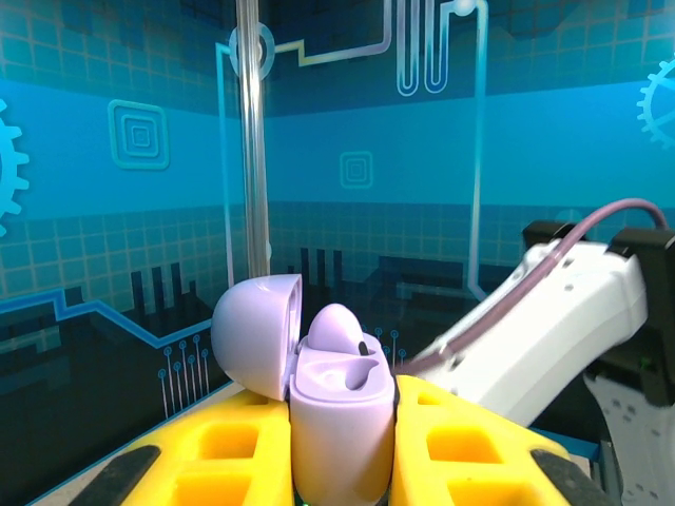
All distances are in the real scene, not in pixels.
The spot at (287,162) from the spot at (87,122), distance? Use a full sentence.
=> Between the spot at (287,162) and the spot at (87,122), the distance is 15.8 inches.
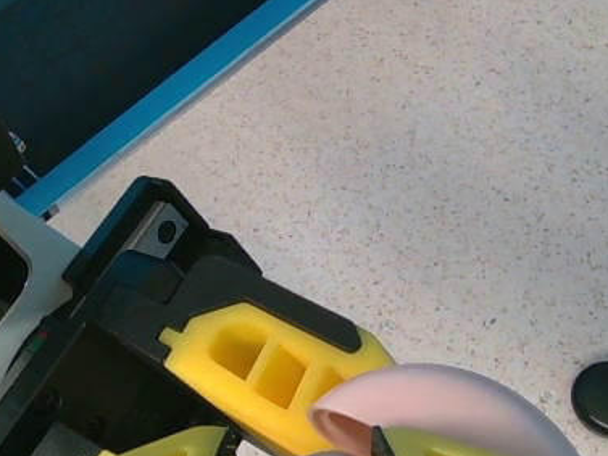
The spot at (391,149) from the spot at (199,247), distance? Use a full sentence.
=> Between the spot at (391,149) and the spot at (199,247), the distance is 16.8 inches.
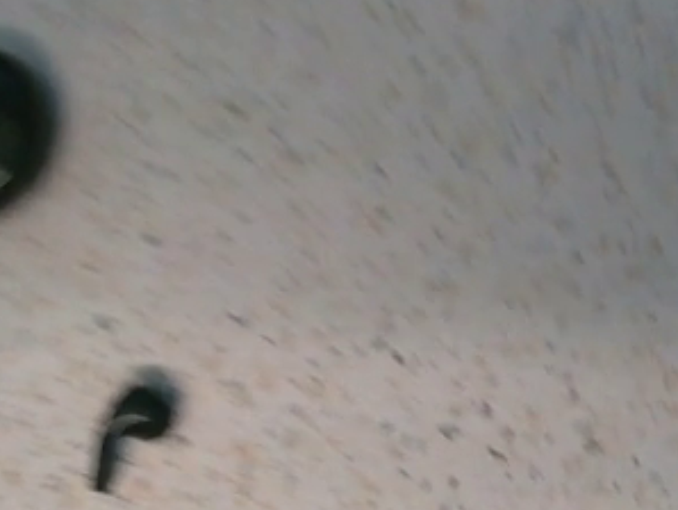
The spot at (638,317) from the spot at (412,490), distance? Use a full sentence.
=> Between the spot at (638,317) and the spot at (412,490), the distance is 2.5 inches.
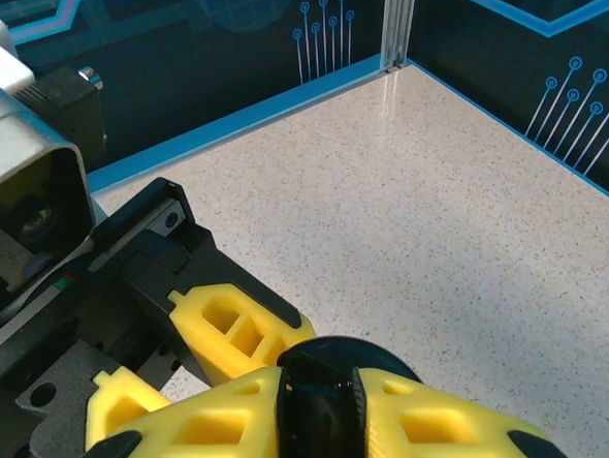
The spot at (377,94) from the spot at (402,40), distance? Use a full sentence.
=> Between the spot at (377,94) and the spot at (402,40), the distance is 6.2 inches.
